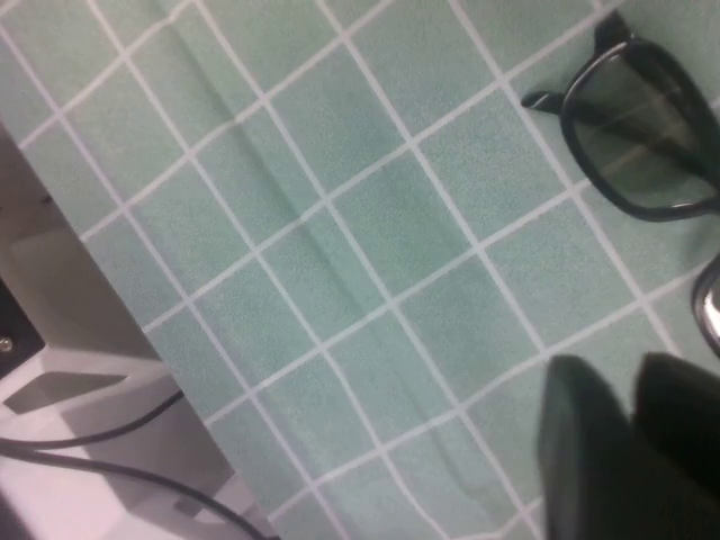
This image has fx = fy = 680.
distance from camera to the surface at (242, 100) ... 28.0 cm.
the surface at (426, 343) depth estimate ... 27.5 cm.
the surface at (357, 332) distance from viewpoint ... 28.0 cm.
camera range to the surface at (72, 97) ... 29.6 cm.
